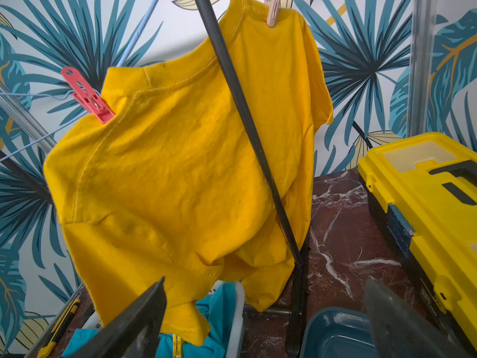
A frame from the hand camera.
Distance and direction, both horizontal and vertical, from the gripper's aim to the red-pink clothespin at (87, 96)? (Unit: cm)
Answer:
left 16.2, then up 6.7
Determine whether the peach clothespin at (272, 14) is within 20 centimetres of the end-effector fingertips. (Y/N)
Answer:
N
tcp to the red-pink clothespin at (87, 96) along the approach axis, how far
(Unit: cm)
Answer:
12.8
